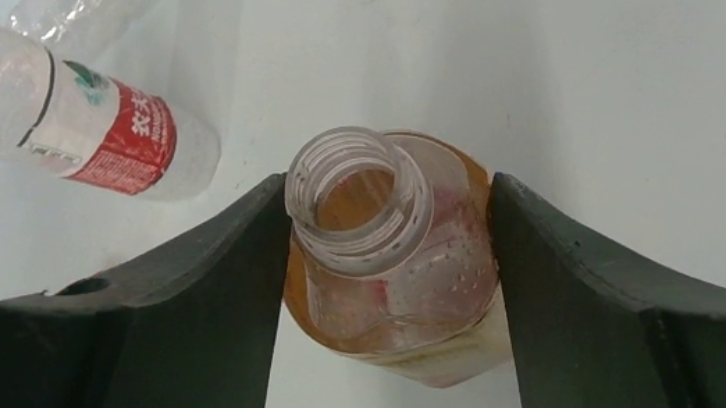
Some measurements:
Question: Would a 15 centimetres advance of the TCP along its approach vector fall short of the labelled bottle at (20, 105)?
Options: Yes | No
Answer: No

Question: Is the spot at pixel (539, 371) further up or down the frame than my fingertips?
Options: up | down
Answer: down

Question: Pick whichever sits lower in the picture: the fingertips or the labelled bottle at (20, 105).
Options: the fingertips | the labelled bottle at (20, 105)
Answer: the fingertips

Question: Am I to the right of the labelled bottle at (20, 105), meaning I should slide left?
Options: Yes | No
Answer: Yes

